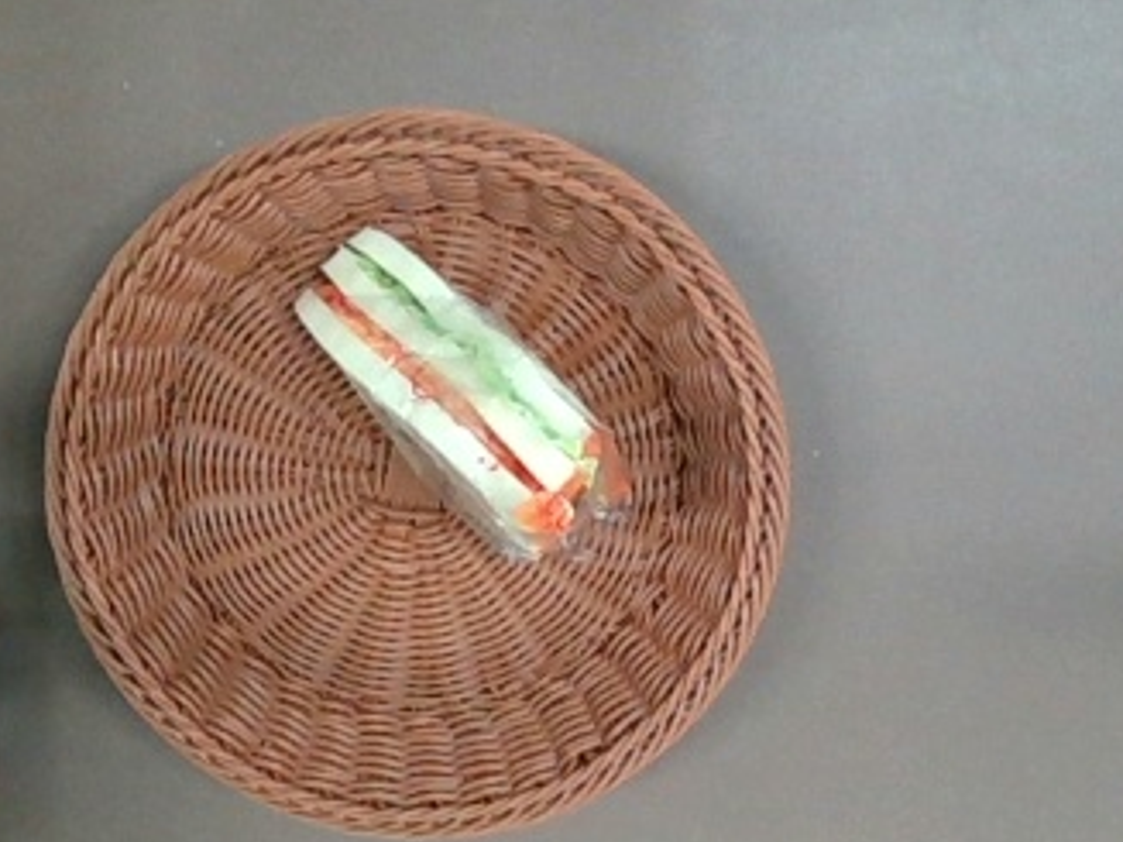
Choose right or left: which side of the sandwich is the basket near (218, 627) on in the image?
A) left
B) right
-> A
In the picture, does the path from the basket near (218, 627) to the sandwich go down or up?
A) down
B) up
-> B
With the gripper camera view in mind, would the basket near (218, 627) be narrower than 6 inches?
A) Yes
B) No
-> B
